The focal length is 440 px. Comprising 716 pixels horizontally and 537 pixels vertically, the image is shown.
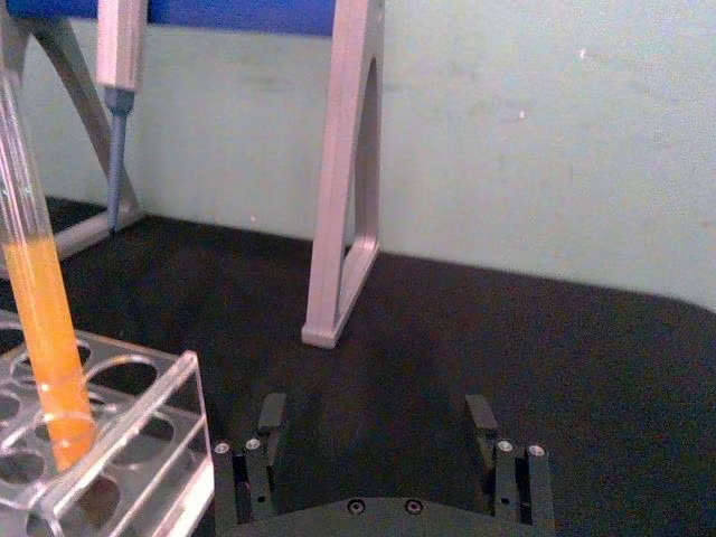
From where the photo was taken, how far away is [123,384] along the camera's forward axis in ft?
0.914

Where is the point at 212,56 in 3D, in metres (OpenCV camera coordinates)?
(-0.140, -0.208, 0.429)

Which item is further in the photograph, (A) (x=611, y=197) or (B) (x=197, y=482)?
(A) (x=611, y=197)

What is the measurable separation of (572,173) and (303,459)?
0.334 m

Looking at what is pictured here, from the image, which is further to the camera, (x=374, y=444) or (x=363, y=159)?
(x=363, y=159)

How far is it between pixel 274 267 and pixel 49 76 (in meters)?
0.340

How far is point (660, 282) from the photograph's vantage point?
0.420 meters

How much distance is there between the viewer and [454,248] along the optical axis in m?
0.454

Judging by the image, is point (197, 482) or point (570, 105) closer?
point (197, 482)

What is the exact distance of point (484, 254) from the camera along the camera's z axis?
0.448 m

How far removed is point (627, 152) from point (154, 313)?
16.53 inches

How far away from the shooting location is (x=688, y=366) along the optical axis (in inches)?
12.96

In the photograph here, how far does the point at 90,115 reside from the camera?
0.419 m

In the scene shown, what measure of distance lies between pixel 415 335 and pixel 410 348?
1.7 centimetres

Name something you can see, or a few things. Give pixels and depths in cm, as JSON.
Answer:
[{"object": "test tube", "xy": [41, 314], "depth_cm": 18.1}]

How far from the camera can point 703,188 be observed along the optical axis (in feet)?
1.244

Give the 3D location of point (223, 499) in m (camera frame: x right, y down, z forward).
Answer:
(-0.036, 0.062, 0.118)

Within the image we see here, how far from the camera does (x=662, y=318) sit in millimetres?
386
